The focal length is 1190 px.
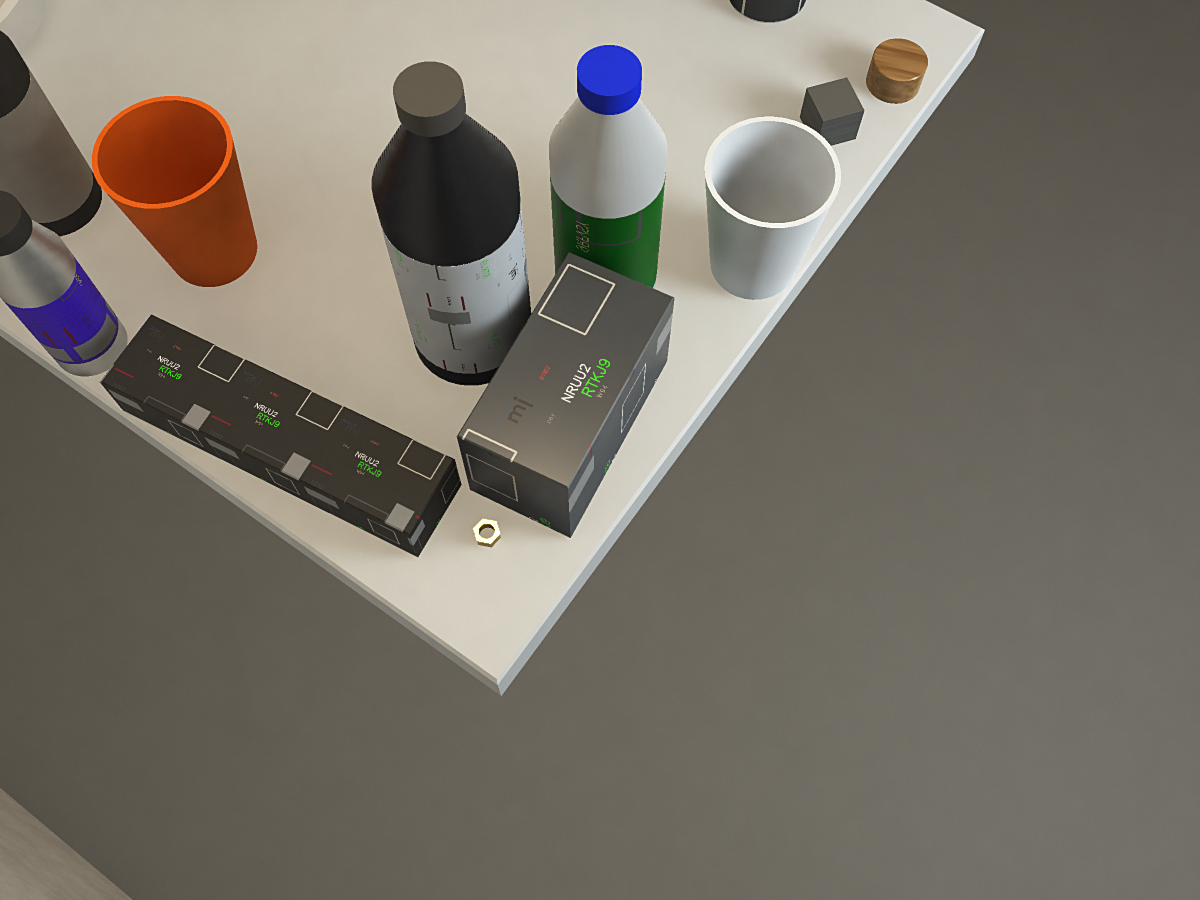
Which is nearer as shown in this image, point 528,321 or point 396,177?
point 396,177

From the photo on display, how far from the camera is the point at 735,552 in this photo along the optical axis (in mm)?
1436

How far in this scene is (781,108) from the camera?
0.766 m

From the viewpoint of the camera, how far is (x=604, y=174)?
0.575 meters

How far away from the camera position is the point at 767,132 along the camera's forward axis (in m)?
0.657

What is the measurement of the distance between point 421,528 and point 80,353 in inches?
8.69

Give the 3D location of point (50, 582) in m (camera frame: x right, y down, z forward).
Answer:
(-0.654, 0.158, 1.416)

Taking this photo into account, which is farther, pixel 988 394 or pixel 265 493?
pixel 988 394

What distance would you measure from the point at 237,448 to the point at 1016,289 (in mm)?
1237

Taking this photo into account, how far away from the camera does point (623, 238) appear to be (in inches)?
24.31

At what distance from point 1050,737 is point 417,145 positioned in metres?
1.113

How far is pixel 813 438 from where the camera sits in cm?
149.8

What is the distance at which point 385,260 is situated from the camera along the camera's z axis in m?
0.717

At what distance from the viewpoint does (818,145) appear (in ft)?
2.123

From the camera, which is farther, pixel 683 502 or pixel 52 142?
pixel 683 502

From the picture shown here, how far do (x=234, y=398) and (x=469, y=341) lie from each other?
13.0cm

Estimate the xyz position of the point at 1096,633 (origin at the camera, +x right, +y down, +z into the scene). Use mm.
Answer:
(583, 215, 1397)
